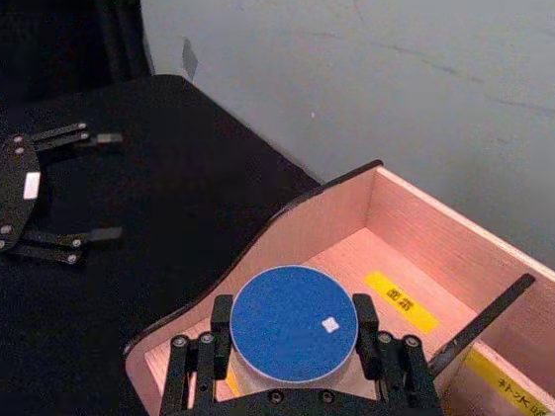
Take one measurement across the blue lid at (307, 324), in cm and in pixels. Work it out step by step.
True span ≈ 4.6 cm
Opposite edges: (231, 324), (357, 324)
Span in pixels = 357 - 231 = 126 px
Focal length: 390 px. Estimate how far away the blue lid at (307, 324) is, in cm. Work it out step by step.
Distance from the camera = focal length × true span / span in pixels = 390 × 4.6 / 126 = 14.2 cm
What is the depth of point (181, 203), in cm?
44.5
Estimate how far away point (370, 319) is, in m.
0.144
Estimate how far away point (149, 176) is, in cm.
48.7
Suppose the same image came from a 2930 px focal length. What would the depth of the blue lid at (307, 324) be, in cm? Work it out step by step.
Distance from the camera = focal length × true span / span in pixels = 2930 × 4.6 / 126 = 107.0 cm
